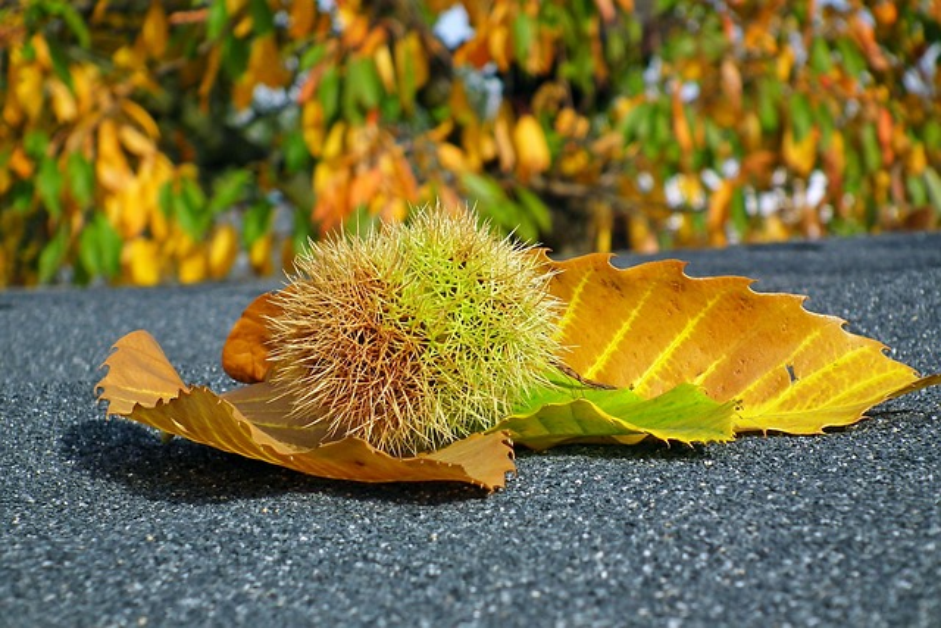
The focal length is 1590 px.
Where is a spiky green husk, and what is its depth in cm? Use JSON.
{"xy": [415, 333], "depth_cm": 32.6}
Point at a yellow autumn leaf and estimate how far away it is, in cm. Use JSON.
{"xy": [275, 428], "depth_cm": 34.9}
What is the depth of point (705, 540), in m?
0.297
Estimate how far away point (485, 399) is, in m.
0.330
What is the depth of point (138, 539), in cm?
31.2
